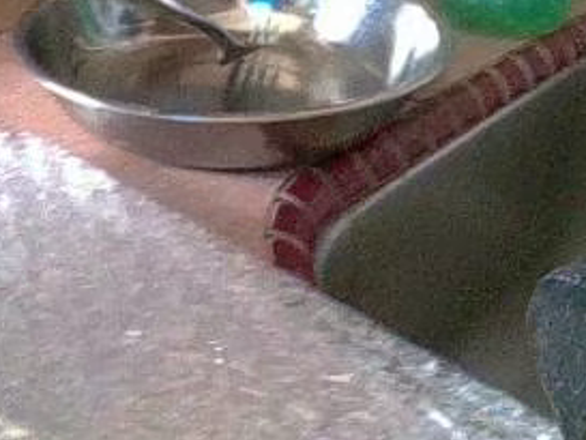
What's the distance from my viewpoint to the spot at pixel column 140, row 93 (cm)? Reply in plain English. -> The spot at pixel column 140, row 93 is at a depth of 34.7 centimetres.
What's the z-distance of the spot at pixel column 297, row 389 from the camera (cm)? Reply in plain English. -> The camera is separated from the spot at pixel column 297, row 389 by 18.8 centimetres.
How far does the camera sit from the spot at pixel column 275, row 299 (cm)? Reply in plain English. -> From the viewpoint of this photo, the spot at pixel column 275, row 299 is 21.3 centimetres away.
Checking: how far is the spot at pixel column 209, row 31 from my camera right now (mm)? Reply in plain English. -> Seen from the camera, the spot at pixel column 209, row 31 lies at a depth of 364 millimetres.
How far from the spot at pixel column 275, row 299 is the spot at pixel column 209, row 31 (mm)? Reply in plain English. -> The actual distance between the spot at pixel column 209, row 31 and the spot at pixel column 275, row 299 is close to 183 millimetres.
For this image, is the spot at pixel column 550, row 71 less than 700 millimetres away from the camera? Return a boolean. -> true
